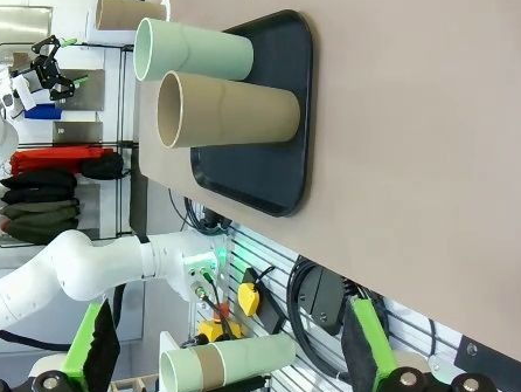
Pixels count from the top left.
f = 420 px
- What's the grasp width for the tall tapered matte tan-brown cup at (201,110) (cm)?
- About 7.1 cm, judging by the image.
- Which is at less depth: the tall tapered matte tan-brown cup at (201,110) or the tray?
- The tall tapered matte tan-brown cup is the nearer one.
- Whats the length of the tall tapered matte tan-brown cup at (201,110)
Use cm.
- 17.0 cm end to end.
